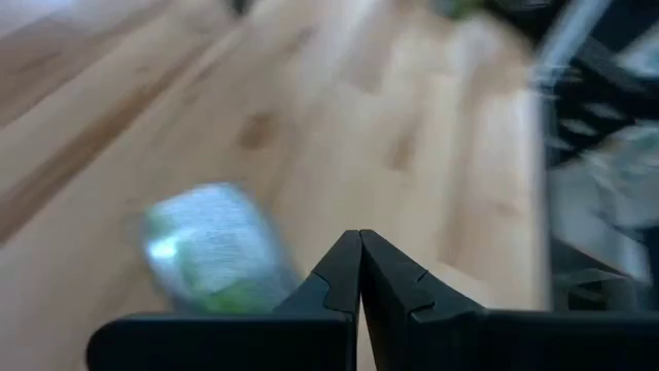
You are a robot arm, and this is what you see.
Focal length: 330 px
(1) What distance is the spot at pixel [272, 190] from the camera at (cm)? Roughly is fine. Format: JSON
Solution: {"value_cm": 21}
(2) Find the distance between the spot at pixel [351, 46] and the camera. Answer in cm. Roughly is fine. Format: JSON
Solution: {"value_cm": 32}
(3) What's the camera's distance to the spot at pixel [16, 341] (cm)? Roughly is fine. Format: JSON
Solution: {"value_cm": 14}
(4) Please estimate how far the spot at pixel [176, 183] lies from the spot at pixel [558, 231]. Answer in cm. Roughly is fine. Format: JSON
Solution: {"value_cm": 32}
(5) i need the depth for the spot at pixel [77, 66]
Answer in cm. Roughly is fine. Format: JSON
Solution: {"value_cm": 20}
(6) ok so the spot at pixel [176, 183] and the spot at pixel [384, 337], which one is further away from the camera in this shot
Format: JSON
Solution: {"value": "spot at pixel [176, 183]"}
